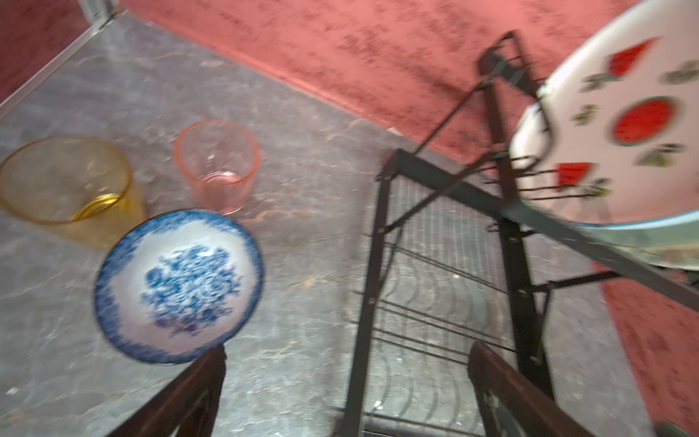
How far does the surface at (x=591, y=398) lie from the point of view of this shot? Estimated at 45.0 cm.
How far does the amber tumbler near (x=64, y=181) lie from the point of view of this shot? Estimated at 24.0 cm.
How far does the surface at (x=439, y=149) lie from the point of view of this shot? Estimated at 60.0 cm.
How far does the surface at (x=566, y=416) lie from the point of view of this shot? Estimated at 6.2 cm.
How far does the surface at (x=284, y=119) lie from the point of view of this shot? Estimated at 44.4 cm.
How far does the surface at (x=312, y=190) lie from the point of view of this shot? Estimated at 40.4 cm.
